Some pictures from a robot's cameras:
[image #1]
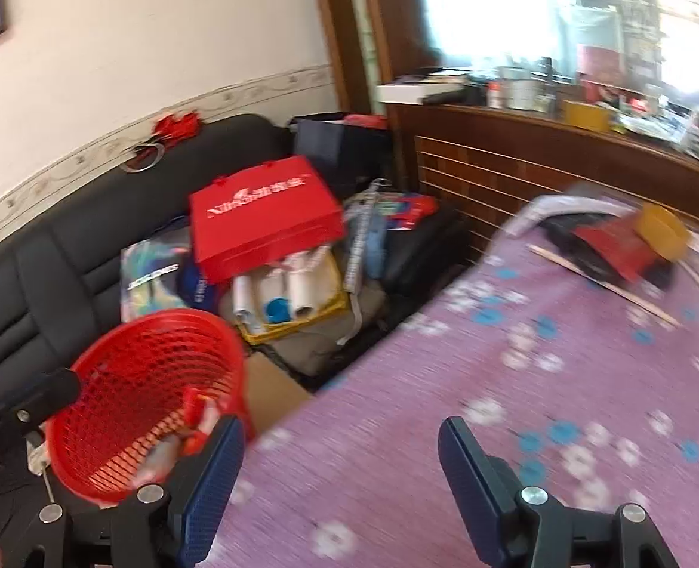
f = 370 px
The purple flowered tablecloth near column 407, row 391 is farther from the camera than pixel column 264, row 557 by ninety-five millimetres.
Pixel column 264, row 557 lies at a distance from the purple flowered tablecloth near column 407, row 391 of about one hundred fifty-seven millimetres.
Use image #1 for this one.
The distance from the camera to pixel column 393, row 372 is two hundred eighty-one millimetres.
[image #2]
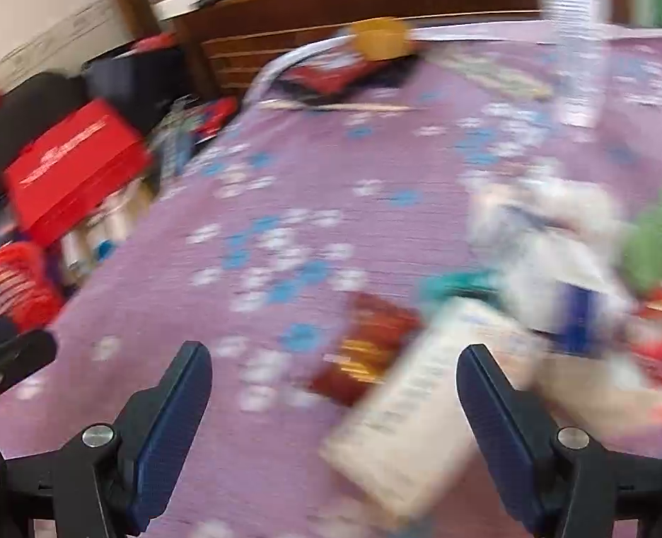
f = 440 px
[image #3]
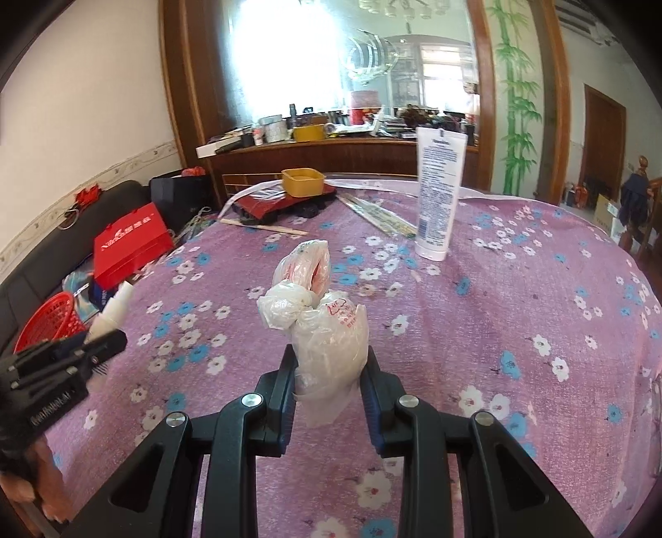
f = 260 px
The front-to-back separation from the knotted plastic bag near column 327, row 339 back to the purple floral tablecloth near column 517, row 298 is one hundred twenty-seven millimetres.
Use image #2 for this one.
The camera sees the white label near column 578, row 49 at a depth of three hundred five millimetres.
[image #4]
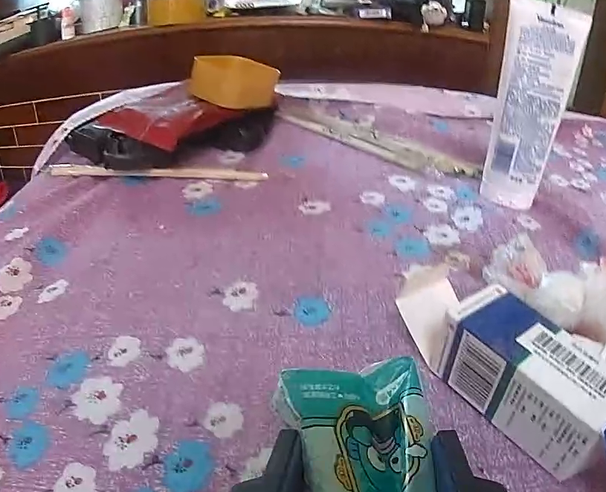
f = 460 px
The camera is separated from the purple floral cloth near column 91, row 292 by two hundred thirty-three millimetres.
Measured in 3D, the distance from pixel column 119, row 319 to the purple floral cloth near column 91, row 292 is thirty-three millimetres.
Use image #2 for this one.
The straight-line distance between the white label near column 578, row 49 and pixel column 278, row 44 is eight hundred sixty-four millimetres.
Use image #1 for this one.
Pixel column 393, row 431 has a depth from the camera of two hundred thirty-nine millimetres.
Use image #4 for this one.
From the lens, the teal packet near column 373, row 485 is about one hundred one millimetres away.
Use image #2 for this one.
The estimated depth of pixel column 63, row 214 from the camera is eight hundred fifty-nine millimetres.
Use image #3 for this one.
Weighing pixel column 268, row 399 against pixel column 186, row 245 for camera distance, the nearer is pixel column 268, row 399.
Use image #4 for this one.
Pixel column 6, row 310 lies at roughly two hundred twenty millimetres from the camera.
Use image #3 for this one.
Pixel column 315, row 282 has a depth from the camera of one hundred thirty-nine millimetres.
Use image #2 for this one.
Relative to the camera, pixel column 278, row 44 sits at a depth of nine hundred ninety-six millimetres.
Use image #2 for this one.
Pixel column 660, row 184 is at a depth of two hundred seventy-six millimetres.
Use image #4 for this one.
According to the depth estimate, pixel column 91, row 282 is two hundred forty millimetres from the camera.
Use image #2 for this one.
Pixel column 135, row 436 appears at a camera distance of seventy-eight millimetres.
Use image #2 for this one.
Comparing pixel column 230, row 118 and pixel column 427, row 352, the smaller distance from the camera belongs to pixel column 427, row 352.
